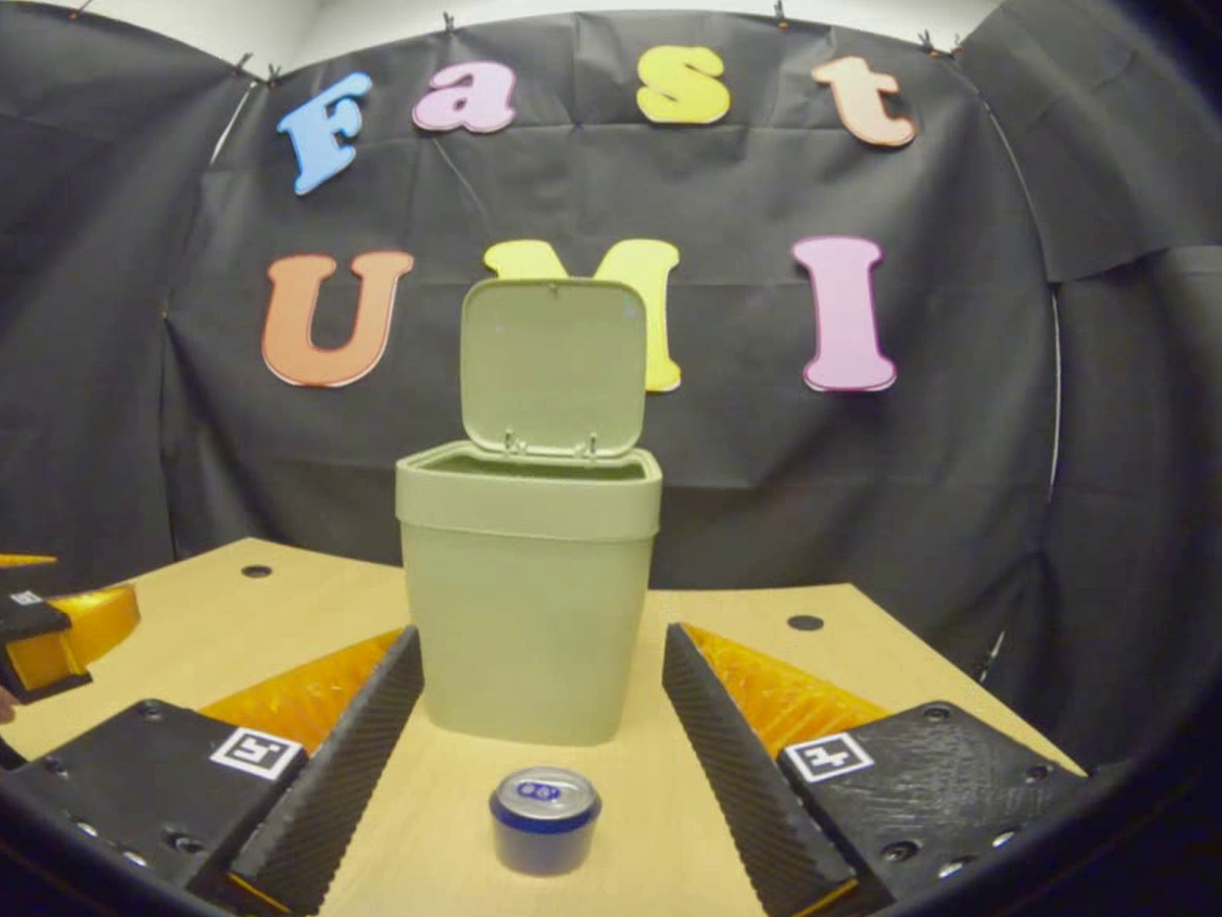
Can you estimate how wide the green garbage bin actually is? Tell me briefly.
19.2 cm, roughly.

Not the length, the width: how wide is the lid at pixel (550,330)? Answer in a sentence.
It measures about 19.5 cm.

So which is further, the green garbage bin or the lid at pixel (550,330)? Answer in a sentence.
My answer is the lid.

